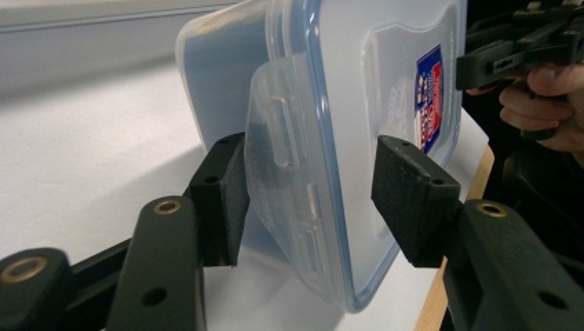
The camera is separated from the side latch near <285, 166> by 0.106 m.
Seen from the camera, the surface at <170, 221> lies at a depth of 0.070 m.
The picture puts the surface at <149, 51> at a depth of 0.193 m.
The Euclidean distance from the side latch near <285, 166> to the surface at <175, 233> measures 0.049 m.
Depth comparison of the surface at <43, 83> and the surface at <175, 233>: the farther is the surface at <43, 83>.
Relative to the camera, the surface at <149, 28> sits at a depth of 0.203 m.
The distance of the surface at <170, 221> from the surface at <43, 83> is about 0.135 m.
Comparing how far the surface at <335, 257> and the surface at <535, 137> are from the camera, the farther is the surface at <535, 137>.
